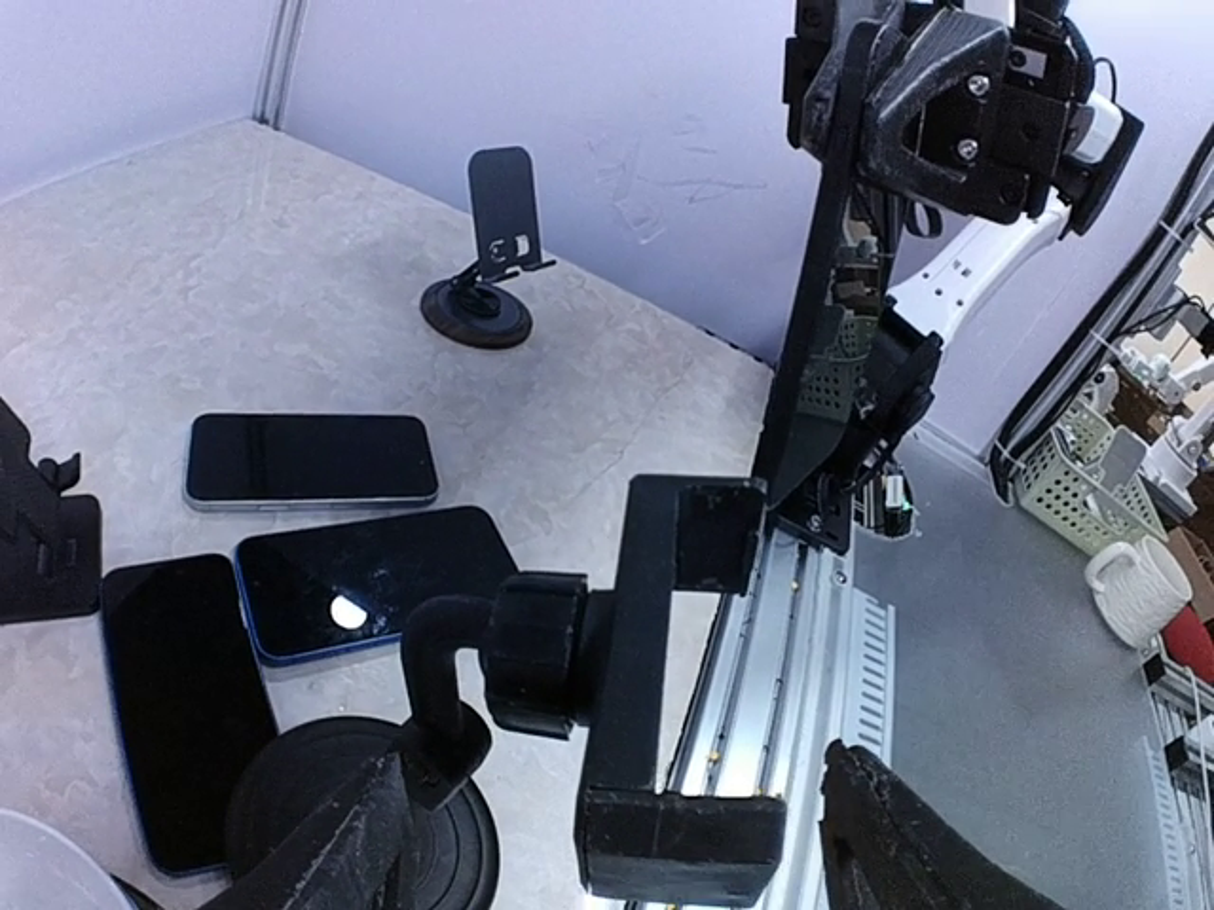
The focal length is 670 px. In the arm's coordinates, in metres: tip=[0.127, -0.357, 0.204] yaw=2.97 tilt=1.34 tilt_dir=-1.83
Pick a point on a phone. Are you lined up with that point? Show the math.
Phone: at (196, 719)
Spot straight below the gripper: (617, 787)
Error right in the image ≈ -0.116 m
Error up in the image ≈ 0.066 m
Image right, in the arm's axes = (cos(yaw), sin(yaw)) = (cos(2.97), sin(2.97)) = (-0.985, 0.171)
Image up, in the arm's axes = (-sin(yaw), cos(yaw)) = (-0.171, -0.985)
Move = error right × image right + error up × image up = -0.116 × (-0.985, 0.171) + 0.066 × (-0.171, -0.985) = (0.103, -0.085) m
Goal = tip + move = (0.127, -0.357) + (0.103, -0.085) = (0.230, -0.442) m
Distance to move = √(0.103² + (-0.085)²) = 0.134 m
Lined up (within 0.02 m)? 0.134 ≥ 0.02, so no
